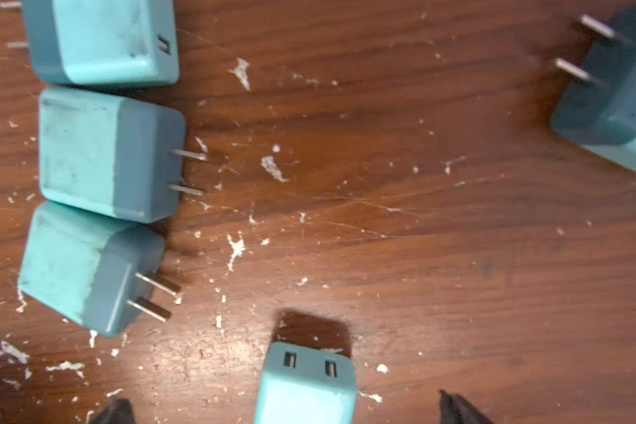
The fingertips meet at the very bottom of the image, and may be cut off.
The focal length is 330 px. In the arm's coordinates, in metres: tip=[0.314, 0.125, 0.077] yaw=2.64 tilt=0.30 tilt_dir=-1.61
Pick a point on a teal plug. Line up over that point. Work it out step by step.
Teal plug: pixel (308, 379)
Where the gripper would land: (291, 316)
Error right in the picture ≈ 0.009 m
Error up in the picture ≈ -0.014 m
Picture right, in the arm's axes = (cos(yaw), sin(yaw)) = (cos(2.64), sin(2.64)) = (-0.877, 0.481)
Picture up, in the arm's axes = (-sin(yaw), cos(yaw)) = (-0.481, -0.877)
Move = error right × picture right + error up × picture up = 0.009 × (-0.877, 0.481) + (-0.014) × (-0.481, -0.877) = (-0.001, 0.017) m
Goal = tip + move = (0.314, 0.125) + (-0.001, 0.017) = (0.313, 0.142) m
Distance to move = √((-0.001)² + 0.017²) = 0.017 m
Lined up already (within 0.02 m)? 0.017 < 0.02, so yes
